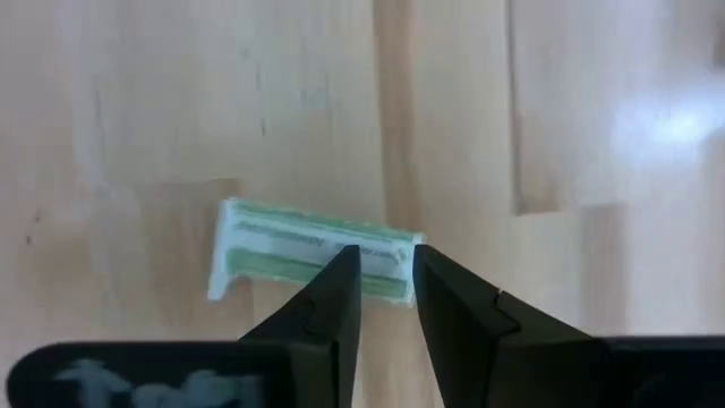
### In this picture, how far from the camera is the pale green-beige strip at pixel column 297, row 249?
4.3 inches.

### I need the depth offset of the spot at pixel column 704, row 137 relative to the spot at pixel column 306, row 82, please.
1.0 inches.

### camera to the spot at pixel column 581, row 285 distance pls
5.1 inches.

